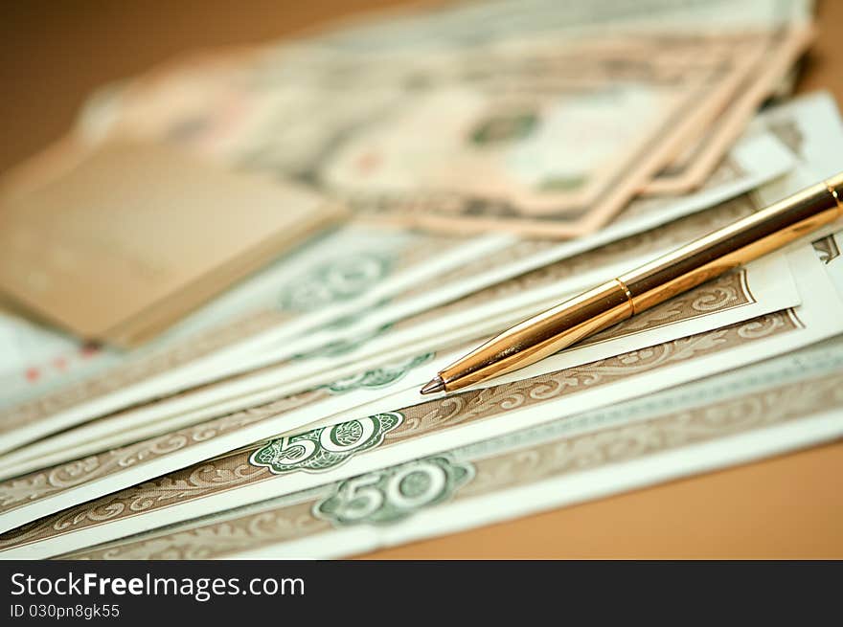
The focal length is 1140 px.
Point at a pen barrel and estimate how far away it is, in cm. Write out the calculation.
Position in the image: (542, 334)
Opposite edges: (443, 380), (626, 294)
Size in pixels = sqrt((626 - 443)^2 + (380 - 294)^2) = 202 px
True size ≈ 3.8 cm
Depth = focal length * true size / size in pixels = 1140 * 3.8 / 202 = 21.4 cm
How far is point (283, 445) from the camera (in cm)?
21.8
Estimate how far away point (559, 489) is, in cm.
19.7
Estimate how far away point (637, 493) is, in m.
0.196
